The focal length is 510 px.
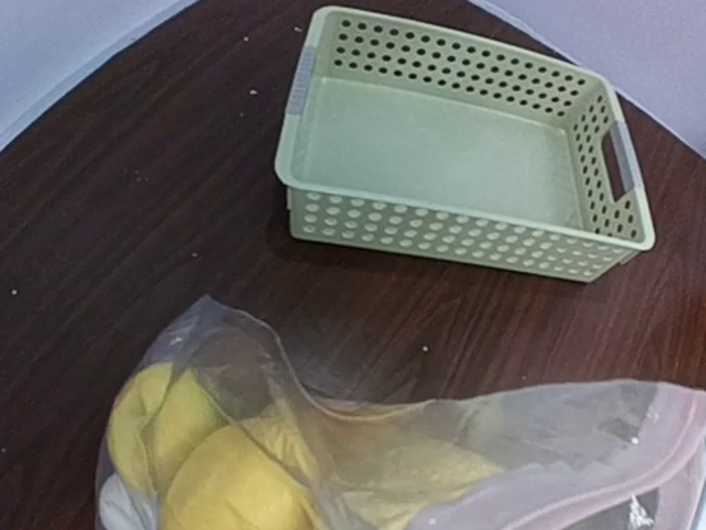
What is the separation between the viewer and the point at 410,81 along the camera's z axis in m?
0.486

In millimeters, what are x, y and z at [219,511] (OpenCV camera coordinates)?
(-44, 77, 147)

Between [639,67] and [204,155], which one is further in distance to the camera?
[639,67]

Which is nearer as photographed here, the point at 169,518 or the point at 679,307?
the point at 169,518

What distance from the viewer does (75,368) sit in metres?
0.335

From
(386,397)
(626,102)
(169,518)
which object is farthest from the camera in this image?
(626,102)

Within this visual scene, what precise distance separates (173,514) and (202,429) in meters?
0.032

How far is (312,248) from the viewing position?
0.404m

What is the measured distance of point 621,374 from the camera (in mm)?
388

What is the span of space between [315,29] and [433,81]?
139mm

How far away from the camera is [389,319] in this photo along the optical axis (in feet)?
1.261

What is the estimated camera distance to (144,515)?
168 mm

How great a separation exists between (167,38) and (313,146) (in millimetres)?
229

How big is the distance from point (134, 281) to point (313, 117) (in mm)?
213

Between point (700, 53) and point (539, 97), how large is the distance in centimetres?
27.7

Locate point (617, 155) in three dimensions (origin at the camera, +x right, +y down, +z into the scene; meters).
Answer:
(0.241, -0.106, 0.423)

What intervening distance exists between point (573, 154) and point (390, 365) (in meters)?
0.301

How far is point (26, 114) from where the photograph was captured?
0.431 m

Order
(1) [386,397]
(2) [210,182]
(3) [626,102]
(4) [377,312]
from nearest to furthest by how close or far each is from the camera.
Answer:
(1) [386,397] → (4) [377,312] → (2) [210,182] → (3) [626,102]

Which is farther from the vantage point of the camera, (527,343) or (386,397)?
(527,343)

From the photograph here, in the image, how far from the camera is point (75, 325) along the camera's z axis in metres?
0.349

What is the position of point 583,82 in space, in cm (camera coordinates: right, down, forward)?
(22.5, -18.7, 45.4)

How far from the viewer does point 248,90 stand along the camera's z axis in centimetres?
47.6
